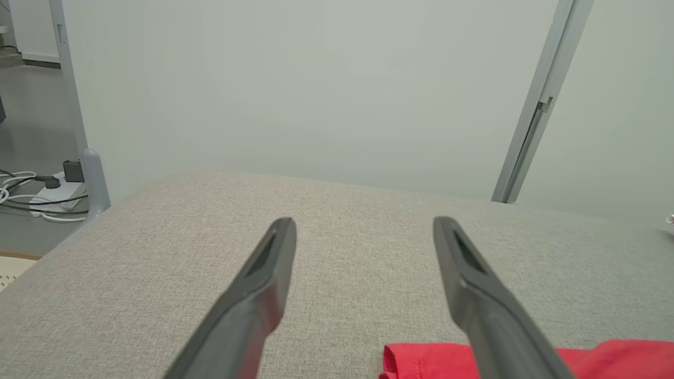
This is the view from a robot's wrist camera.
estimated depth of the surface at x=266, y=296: 7.7 centimetres
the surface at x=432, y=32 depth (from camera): 67.0 centimetres
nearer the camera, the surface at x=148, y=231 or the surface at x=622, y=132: the surface at x=148, y=231
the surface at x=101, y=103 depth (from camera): 77.9 centimetres
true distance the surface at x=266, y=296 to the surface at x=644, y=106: 94.6 centimetres
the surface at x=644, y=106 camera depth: 68.6 centimetres
